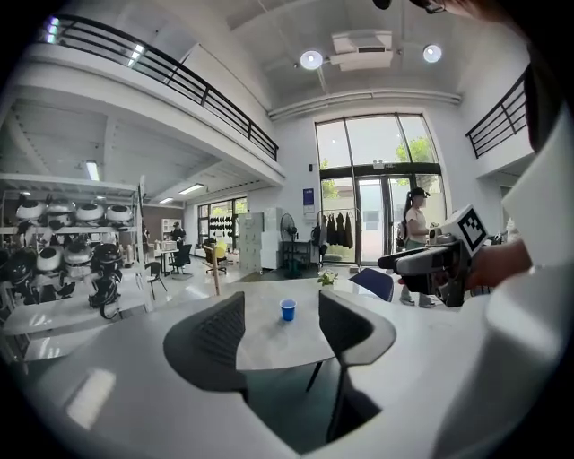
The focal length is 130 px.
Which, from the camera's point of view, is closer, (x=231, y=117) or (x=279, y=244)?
(x=231, y=117)

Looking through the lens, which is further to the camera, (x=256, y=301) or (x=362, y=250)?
(x=362, y=250)

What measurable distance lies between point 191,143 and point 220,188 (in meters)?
3.339

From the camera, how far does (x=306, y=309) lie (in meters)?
0.598

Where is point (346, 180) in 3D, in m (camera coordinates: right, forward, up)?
(1.787, 3.457, 1.269)

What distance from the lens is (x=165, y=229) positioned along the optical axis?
454.7 centimetres

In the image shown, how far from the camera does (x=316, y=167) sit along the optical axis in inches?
141.03

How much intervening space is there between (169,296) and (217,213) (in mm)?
3845

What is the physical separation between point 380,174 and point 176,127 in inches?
171.81

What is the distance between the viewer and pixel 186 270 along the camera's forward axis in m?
3.860

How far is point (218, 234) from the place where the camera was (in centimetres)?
539.1

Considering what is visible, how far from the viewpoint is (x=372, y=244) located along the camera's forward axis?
126.67 inches

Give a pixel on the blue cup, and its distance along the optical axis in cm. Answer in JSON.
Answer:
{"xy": [287, 309], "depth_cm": 51.6}

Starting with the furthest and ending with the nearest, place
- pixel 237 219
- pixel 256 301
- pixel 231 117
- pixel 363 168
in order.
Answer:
pixel 237 219, pixel 363 168, pixel 231 117, pixel 256 301

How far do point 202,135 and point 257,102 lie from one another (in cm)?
297.2

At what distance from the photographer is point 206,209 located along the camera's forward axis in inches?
209.45

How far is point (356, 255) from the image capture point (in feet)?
10.964

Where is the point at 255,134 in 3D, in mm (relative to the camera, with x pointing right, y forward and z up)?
(-703, 3069, 2356)
